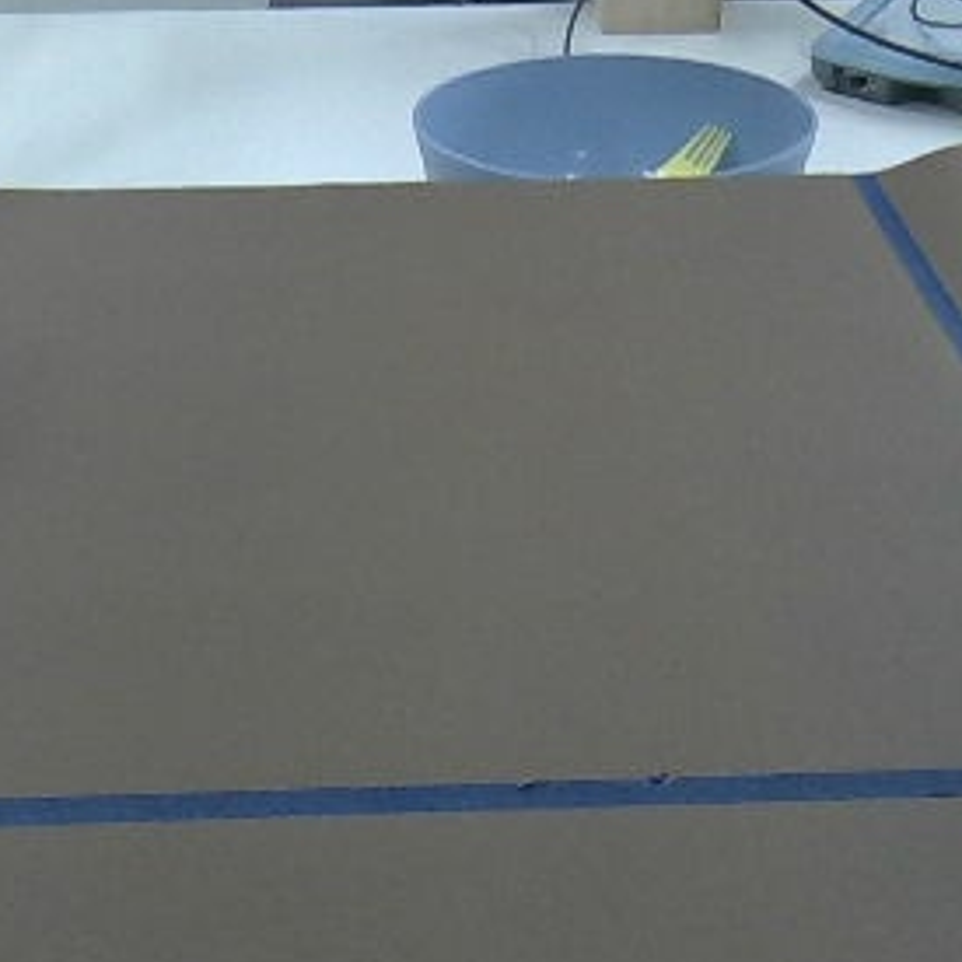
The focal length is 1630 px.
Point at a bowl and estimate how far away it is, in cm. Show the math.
Position in the image: (606, 113)
Edges: (414, 119), (809, 111)
Size in the image = sqrt((809 - 414)^2 + (119 - 111)^2) = 395 px
Physical size: about 19.7 cm
Depth = focal length * physical size / size in the image = 1630 * 19.7 / 395 = 81.3 cm
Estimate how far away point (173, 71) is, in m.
1.171
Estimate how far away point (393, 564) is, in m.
0.458
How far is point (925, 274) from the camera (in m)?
0.623
